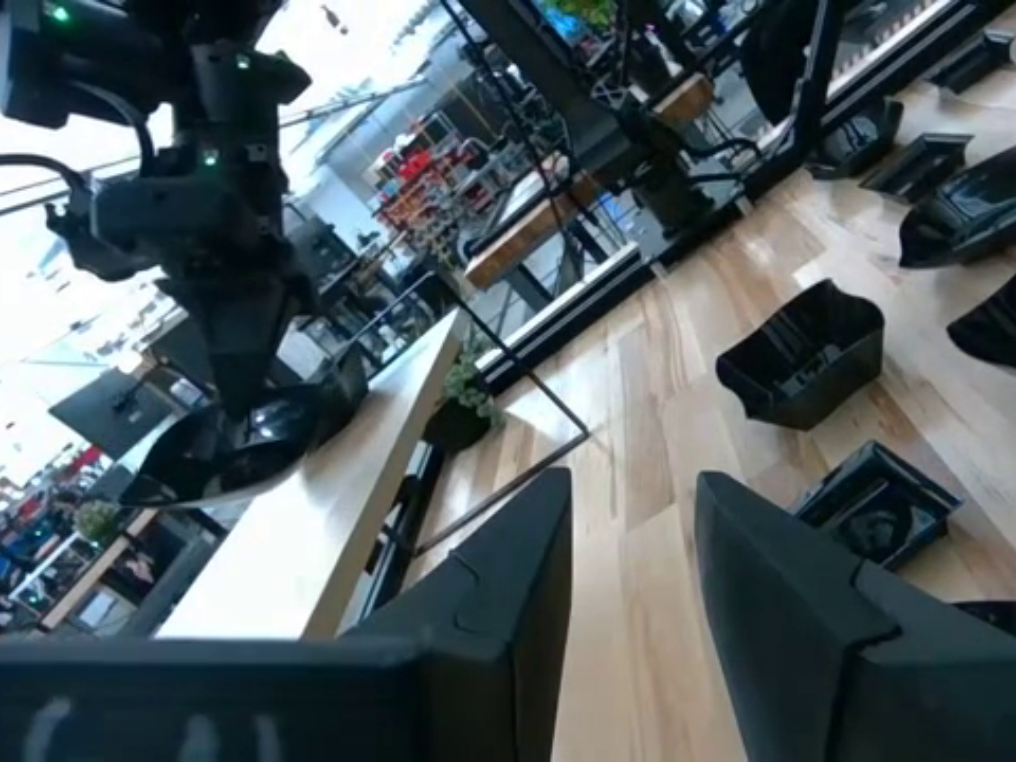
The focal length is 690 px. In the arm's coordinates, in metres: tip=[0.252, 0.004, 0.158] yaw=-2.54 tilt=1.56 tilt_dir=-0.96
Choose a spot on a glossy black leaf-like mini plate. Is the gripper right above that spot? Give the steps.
Glossy black leaf-like mini plate: at (989, 204)
Where the gripper would land: below the image
Offset right in the image ≈ 0.193 m
Offset up in the image ≈ 0.332 m
Image right, in the arm's axes = (cos(yaw), sin(yaw)) = (cos(-2.54), sin(-2.54)) = (-0.824, -0.566)
Image up, in the arm's axes = (-sin(yaw), cos(yaw)) = (0.566, -0.824)
Move = offset right × image right + offset up × image up = 0.193 × (-0.824, -0.566) + 0.332 × (0.566, -0.824) = (0.029, -0.383) m
Goal = tip + move = (0.252, 0.004) + (0.029, -0.383) = (0.281, -0.379) m
Length of the move = √(0.029² + (-0.383)²) = 0.384 m
Lined up (within 0.02 m)? 0.384 ≥ 0.02, so no
